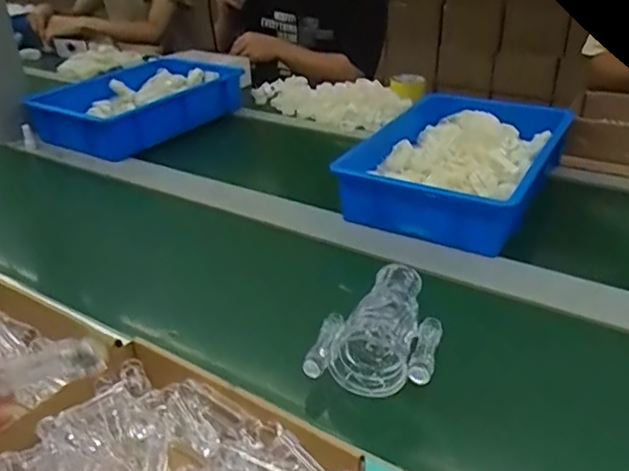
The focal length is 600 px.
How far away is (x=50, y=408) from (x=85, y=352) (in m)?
0.198

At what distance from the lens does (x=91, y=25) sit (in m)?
2.029

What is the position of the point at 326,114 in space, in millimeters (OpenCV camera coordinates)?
(27, -279, 1370)

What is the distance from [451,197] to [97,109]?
2.816 feet

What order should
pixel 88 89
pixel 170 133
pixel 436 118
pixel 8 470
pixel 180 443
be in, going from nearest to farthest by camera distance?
pixel 8 470
pixel 180 443
pixel 436 118
pixel 170 133
pixel 88 89

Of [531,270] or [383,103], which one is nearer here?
[531,270]

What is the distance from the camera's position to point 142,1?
235.9cm

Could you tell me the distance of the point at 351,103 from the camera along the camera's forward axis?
1.325 meters

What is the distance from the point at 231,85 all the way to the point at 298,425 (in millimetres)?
1026

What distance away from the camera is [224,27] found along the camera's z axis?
1.774m

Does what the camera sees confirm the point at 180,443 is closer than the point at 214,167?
Yes

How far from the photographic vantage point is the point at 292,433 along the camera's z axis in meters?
0.494

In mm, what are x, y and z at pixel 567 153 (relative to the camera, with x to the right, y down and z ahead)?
(477, -155, 1126)

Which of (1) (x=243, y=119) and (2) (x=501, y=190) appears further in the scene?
(1) (x=243, y=119)

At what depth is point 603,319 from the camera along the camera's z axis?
709 mm

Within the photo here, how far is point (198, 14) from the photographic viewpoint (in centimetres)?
228.2

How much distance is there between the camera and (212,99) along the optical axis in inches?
53.26

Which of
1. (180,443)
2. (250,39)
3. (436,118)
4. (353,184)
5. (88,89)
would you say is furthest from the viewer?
(250,39)

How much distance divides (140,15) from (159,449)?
2.304 m

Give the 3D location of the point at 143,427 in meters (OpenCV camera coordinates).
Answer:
(-0.148, 0.167, 0.517)

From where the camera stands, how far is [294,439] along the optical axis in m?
0.491

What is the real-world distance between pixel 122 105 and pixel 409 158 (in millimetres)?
708

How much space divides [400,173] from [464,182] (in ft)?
0.334
